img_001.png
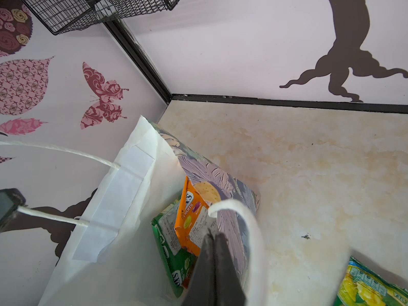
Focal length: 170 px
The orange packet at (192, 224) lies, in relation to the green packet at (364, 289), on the left side of it in the image.
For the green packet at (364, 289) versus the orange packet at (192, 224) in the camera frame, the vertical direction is down.
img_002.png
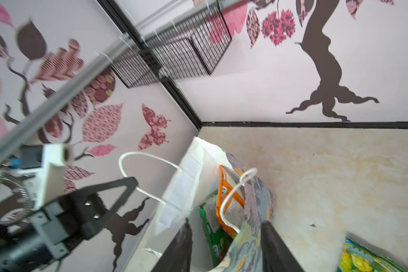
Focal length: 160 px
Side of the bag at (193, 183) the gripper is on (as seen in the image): right
